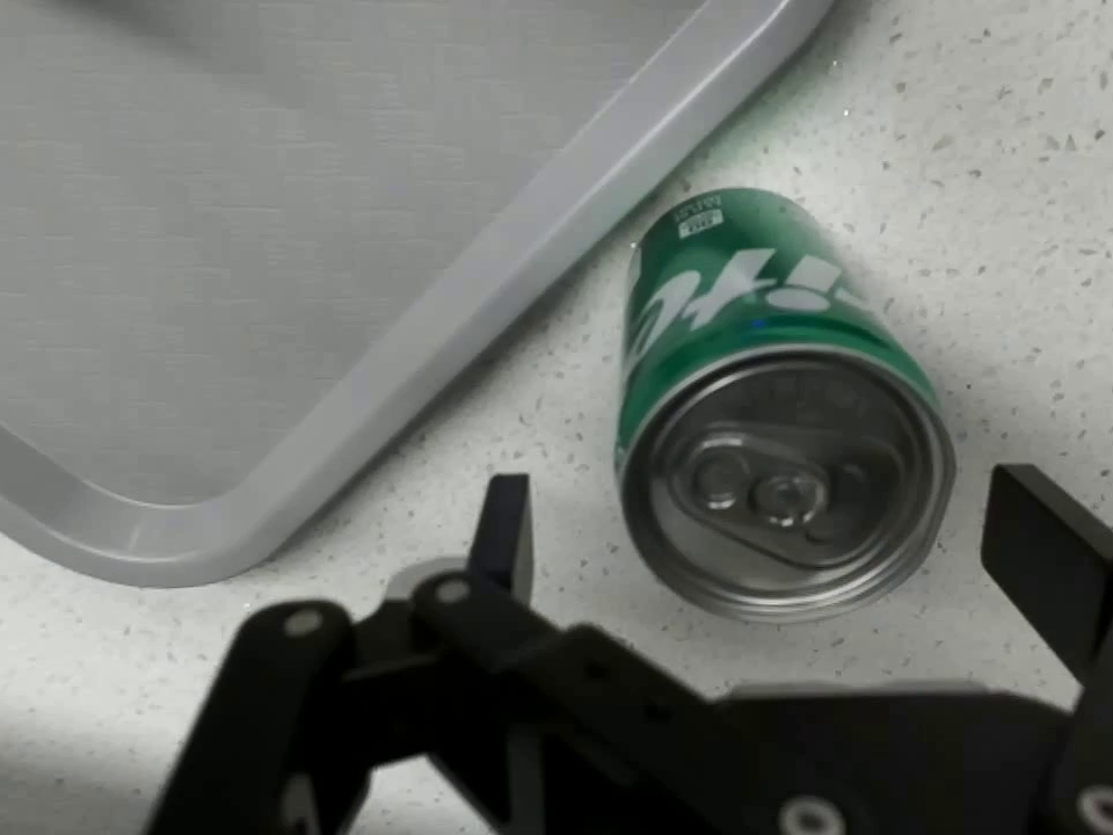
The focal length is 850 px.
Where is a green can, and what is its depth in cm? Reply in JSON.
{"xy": [743, 303], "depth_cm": 14.3}
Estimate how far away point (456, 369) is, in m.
0.22
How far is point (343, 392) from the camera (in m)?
0.24
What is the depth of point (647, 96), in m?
0.20
